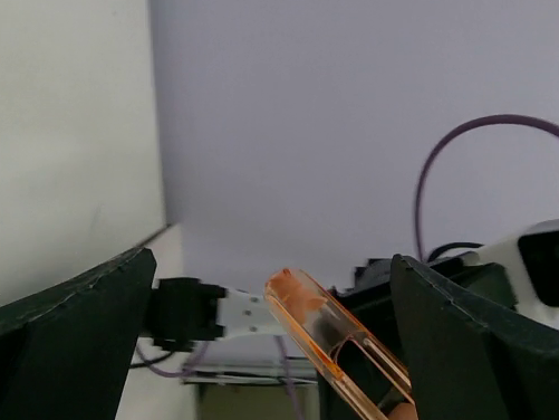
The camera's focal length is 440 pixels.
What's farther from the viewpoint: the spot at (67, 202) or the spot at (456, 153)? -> the spot at (456, 153)
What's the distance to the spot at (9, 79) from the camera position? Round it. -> 40 cm
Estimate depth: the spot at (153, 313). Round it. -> 53 cm
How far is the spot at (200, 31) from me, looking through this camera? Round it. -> 77 cm
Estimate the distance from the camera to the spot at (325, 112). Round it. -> 77 cm
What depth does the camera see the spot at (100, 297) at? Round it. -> 11 cm
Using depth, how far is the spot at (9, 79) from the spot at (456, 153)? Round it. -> 66 cm
